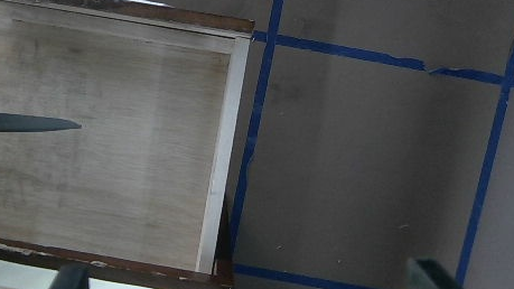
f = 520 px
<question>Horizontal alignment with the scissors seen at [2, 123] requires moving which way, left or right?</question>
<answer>left</answer>
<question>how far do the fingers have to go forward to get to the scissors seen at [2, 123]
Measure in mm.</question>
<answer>199</answer>
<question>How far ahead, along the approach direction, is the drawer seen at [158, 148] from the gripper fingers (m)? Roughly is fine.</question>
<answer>0.24</answer>
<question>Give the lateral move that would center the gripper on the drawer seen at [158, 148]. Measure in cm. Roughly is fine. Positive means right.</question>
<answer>-5</answer>
